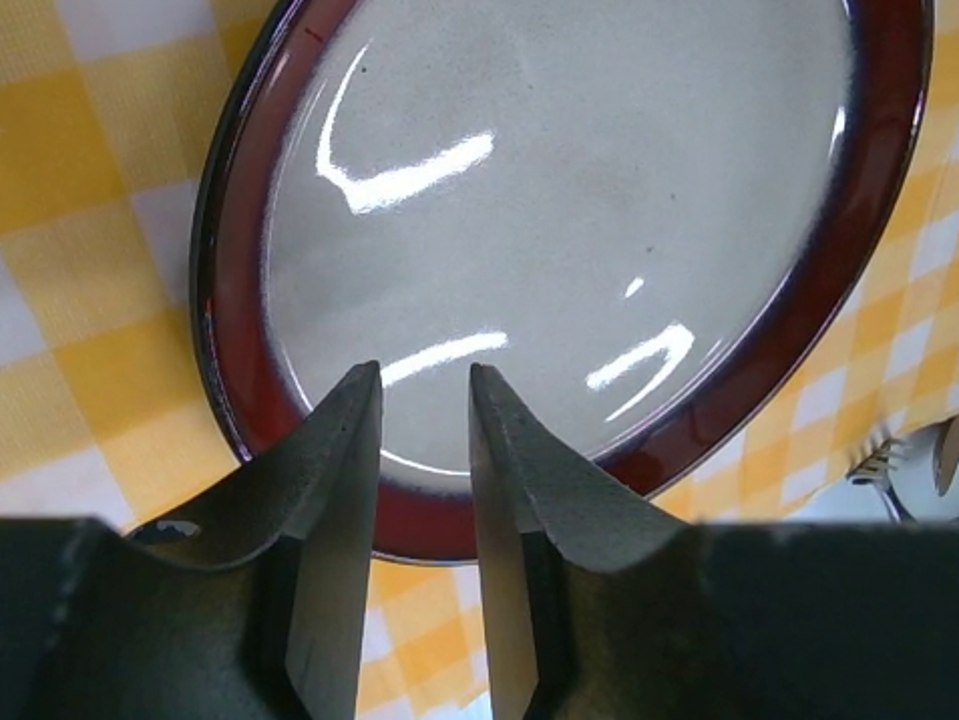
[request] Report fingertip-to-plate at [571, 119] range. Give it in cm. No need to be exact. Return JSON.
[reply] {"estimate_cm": 7}
